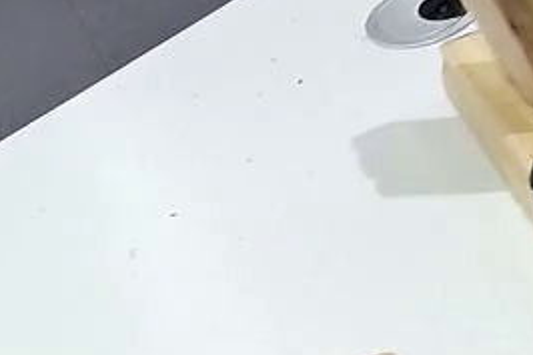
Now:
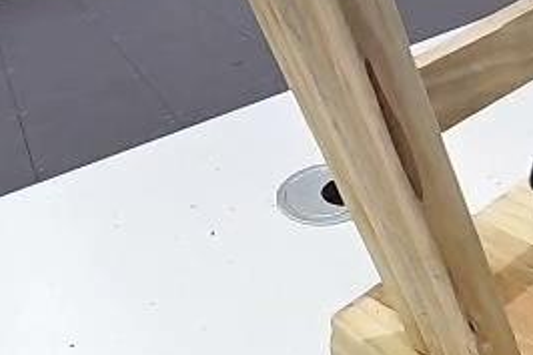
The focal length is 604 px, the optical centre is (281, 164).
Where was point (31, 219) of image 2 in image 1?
[110, 108]
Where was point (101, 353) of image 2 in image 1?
[203, 216]
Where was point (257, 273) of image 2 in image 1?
[358, 107]
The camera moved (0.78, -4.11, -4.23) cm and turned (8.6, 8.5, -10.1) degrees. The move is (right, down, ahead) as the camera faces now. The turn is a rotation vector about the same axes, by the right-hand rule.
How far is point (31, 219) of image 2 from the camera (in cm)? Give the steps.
Match in image 1: (110, 108)
Lens distortion: small
Corrected for the turn = (110, 108) rotated by (-8.6, -8.5, 10.1) degrees = (15, 159)
Shift in y = 159 - 219 = -60 px
Pixels from centre = 159 - 164 = -5 px
Depth = (focal length × move down - pixels from centre × move ahead) / shift = (604 × (-4.11) - (-5) × (-4.23)) / (-60) = (-2482.44 - 21.15) / (-60) = -2503.59 / (-60) = 41.7 cm
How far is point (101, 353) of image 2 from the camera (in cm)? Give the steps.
Match in image 1: (203, 216)
Lens distortion: small
Corrected for the turn = (203, 216) rotated by (-8.6, -8.5, 10.1) degrees = (90, 288)
Shift in y = 288 - 353 = -65 px
Pixels from centre = 288 - 164 = 124 px
Depth = (focal length × move down - pixels from centre × move ahead) / shift = (604 × (-4.11) - 124 × (-4.23)) / (-65) = (-2482.44 - (-524.52)) / (-65) = -1957.92 / (-65) = 30.1 cm
